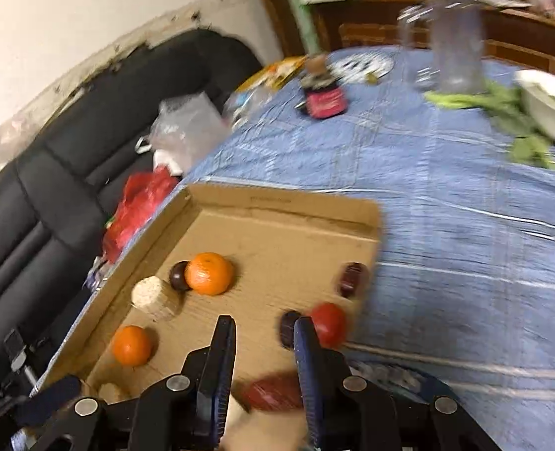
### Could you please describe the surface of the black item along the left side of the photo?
It looks like smooth, padded black material with seams running across it.

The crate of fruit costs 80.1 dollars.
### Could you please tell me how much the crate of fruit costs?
80.1 dollars

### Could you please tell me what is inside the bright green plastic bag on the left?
The bright plastic bag on the left is actually red rather than green, and its contents can't be made out.

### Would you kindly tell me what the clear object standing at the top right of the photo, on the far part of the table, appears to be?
It appears to be a clear pitcher or jug.

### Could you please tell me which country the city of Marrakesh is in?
Marrakesh is in Morocco.

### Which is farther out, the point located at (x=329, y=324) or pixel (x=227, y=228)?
pixel (x=227, y=228)

